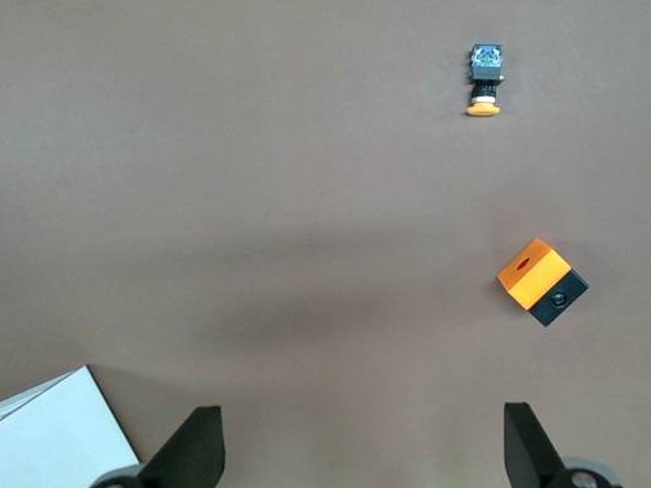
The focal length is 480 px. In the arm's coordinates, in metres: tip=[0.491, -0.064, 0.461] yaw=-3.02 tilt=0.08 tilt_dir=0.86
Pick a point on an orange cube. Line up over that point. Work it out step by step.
Orange cube: at (541, 281)
Spot straight below the gripper: (404, 223)
Error right in the image ≈ 0.159 m
Error up in the image ≈ -0.057 m
Image right, in the arm's axes = (cos(yaw), sin(yaw)) = (cos(-3.02), sin(-3.02)) = (-0.993, -0.121)
Image up, in the arm's axes = (-sin(yaw), cos(yaw)) = (0.121, -0.993)
Move = error right * image right + error up * image up = 0.159 * (-0.993, -0.121) + (-0.057) * (0.121, -0.993) = (-0.165, 0.037) m
Target = tip + move = (0.491, -0.064) + (-0.165, 0.037) = (0.326, -0.027) m
Length of the move = sqrt((-0.165)^2 + 0.037^2) = 0.169 m
Lined up before the move (within 0.02 m)? 0.169 >= 0.02, so no
